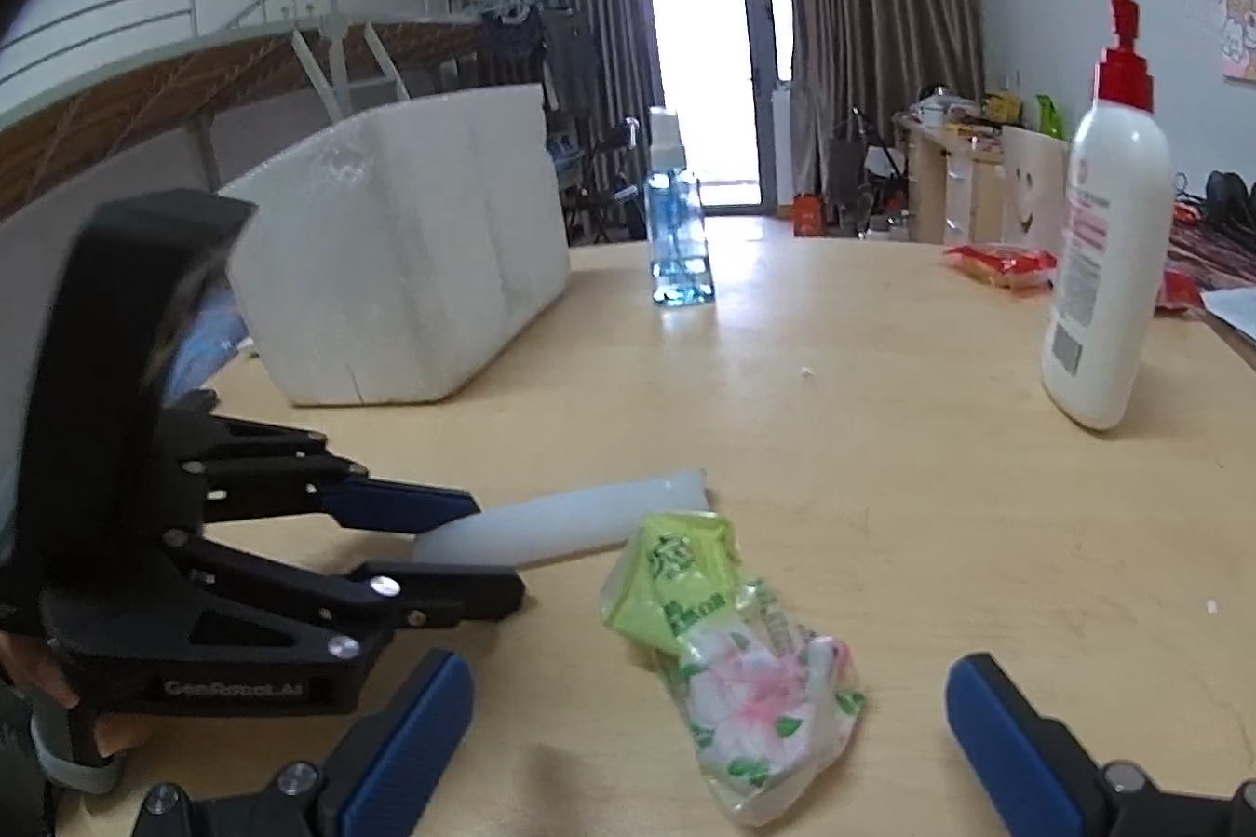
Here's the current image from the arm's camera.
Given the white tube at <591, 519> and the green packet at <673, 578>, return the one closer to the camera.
the green packet
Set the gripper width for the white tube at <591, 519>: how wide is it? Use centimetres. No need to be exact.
2 centimetres
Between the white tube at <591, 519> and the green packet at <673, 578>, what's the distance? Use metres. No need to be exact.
0.07 metres
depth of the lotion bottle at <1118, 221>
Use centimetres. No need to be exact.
16 centimetres
